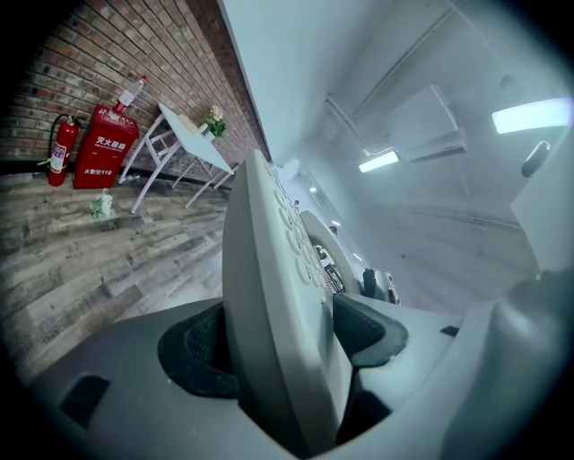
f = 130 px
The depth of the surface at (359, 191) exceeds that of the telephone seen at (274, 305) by 3.6 metres.
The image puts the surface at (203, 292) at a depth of 1.0 metres.
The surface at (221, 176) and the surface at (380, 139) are 3.0 metres apart.
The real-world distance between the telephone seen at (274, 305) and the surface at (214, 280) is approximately 1.5 metres.
